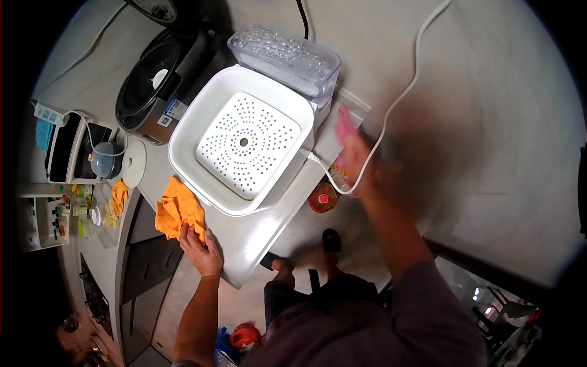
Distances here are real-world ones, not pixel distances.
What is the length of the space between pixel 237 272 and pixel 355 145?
0.451 m

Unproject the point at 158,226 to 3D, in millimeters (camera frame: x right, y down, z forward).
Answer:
(-415, 100, 413)

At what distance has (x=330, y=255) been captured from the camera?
120.7 centimetres

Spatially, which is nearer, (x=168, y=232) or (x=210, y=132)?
(x=210, y=132)

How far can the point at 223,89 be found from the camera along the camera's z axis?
338 mm

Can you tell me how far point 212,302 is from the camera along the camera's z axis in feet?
1.189

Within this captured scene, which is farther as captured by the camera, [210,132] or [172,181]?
[172,181]

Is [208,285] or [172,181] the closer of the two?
[208,285]

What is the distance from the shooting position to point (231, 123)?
1.233 feet

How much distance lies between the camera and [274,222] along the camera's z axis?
0.456 meters

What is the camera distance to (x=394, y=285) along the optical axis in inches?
11.45

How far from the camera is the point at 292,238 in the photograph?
4.033ft

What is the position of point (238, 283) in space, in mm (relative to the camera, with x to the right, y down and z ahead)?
(-183, 259, 459)

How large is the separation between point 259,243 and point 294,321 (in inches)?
8.67

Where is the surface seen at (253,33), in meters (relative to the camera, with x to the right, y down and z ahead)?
(-0.090, -0.282, 0.240)

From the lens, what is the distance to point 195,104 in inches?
12.13

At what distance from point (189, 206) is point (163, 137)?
206 millimetres

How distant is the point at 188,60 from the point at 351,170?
0.461 m

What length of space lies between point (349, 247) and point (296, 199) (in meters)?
0.905

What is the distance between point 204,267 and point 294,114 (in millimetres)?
434

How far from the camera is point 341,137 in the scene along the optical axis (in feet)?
1.427
